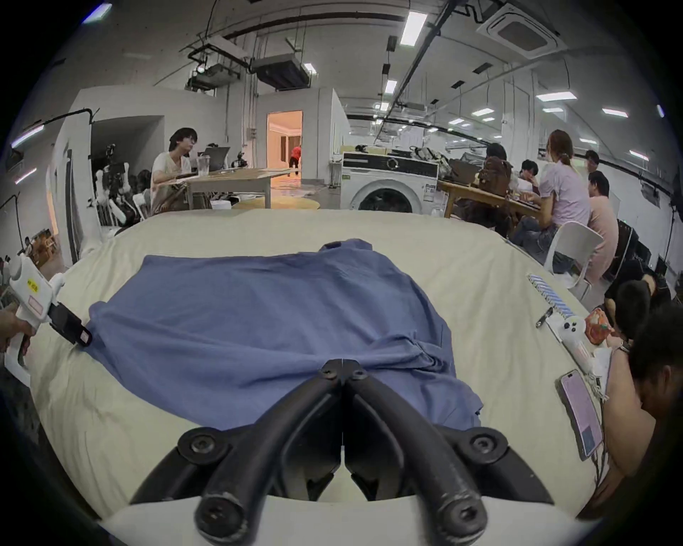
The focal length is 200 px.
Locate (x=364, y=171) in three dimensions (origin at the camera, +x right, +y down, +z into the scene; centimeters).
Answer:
(13.6, -59.7, 108.1)

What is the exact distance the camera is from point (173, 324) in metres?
0.24

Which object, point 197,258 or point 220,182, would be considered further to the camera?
point 220,182

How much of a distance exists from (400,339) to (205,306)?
0.30 m

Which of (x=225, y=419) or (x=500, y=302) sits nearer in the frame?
(x=225, y=419)

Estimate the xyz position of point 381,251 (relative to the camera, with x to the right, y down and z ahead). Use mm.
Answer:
(102, -55, 503)

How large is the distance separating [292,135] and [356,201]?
19.350 ft

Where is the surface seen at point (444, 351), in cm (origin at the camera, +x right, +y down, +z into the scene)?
(13.1, 9.9, 22.4)

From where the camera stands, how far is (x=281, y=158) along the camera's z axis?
5728mm

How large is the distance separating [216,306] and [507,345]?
47.1cm

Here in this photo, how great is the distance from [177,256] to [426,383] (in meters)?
0.62

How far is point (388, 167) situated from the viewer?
3.461ft

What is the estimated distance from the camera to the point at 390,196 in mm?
1168

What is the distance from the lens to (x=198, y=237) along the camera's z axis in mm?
556

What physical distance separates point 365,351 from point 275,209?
2.727 ft

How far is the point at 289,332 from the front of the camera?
0.25m

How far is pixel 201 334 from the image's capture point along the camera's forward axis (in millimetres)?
232

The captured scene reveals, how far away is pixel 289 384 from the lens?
191mm

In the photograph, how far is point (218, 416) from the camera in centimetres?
14.7

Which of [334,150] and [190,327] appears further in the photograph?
[334,150]

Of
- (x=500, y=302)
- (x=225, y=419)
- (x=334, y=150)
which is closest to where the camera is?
(x=225, y=419)

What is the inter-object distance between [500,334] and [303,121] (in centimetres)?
646.0

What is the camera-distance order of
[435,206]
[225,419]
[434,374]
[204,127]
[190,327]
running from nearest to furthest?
[225,419] → [434,374] → [190,327] → [435,206] → [204,127]
